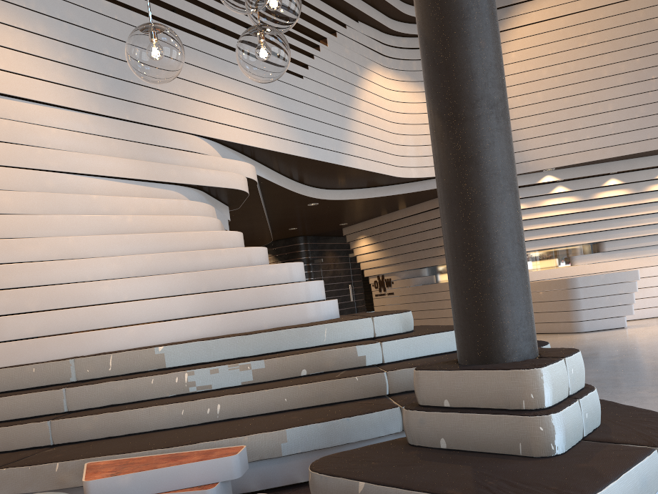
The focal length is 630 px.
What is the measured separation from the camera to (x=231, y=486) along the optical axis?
11.8 ft

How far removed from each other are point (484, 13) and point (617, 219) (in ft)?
29.8

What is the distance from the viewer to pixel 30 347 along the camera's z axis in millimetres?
4339

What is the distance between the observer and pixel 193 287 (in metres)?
4.97

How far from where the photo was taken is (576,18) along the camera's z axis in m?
10.3

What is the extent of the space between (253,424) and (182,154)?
10.7ft

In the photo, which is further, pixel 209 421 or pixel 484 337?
pixel 209 421

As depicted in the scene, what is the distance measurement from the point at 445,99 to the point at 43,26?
146 inches

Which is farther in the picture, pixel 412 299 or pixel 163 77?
pixel 412 299

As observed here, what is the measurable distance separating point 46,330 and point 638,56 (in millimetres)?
9422

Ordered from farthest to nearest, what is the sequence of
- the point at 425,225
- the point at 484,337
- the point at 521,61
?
the point at 425,225, the point at 521,61, the point at 484,337

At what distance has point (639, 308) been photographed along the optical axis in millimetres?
11036

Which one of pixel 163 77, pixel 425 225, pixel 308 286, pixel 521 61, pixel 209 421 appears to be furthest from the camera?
pixel 425 225

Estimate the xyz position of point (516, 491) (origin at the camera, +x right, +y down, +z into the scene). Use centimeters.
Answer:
(66, 85, 212)

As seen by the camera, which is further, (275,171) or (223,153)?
(275,171)

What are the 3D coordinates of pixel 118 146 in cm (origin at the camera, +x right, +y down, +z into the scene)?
(-183, -86, 559)

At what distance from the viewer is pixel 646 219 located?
10.9m

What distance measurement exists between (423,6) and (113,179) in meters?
3.37

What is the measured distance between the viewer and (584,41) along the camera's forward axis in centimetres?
1025

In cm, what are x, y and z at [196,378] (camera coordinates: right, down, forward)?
(-91, 91, 429)

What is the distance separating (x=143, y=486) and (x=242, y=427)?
0.87 meters

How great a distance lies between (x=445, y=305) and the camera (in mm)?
12758

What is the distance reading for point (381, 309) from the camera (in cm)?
1459
